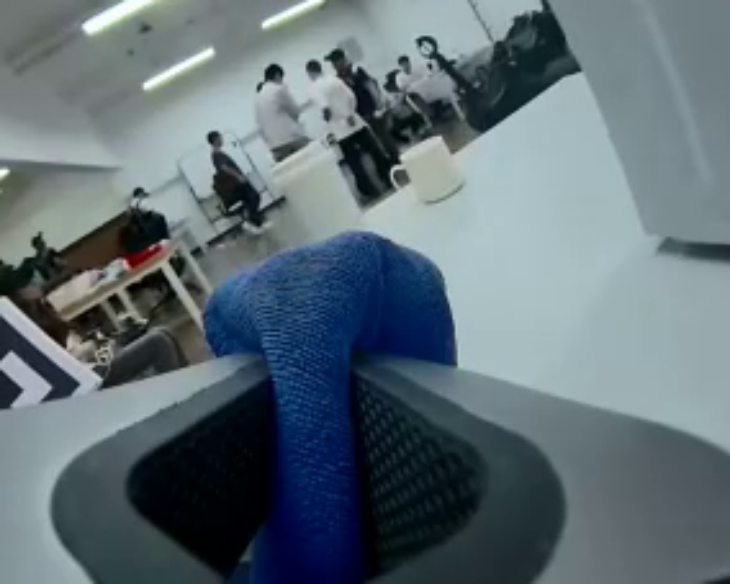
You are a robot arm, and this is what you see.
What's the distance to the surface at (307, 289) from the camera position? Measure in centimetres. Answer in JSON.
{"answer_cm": 10.5}
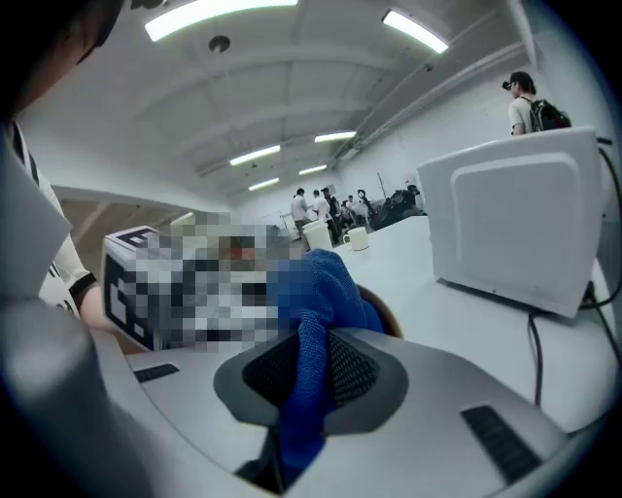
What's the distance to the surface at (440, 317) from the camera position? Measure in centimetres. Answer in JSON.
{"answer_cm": 19.4}
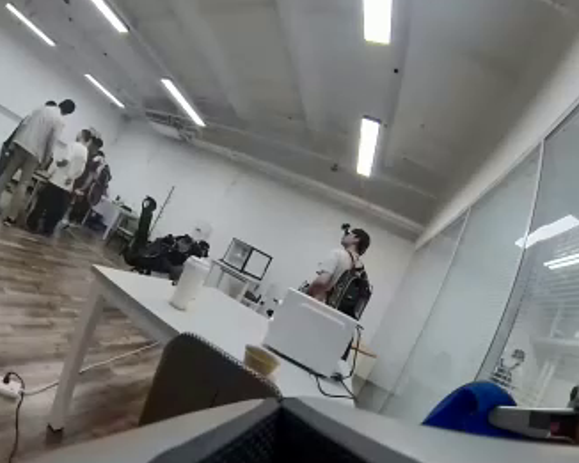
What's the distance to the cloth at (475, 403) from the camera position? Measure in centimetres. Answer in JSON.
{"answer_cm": 24.9}
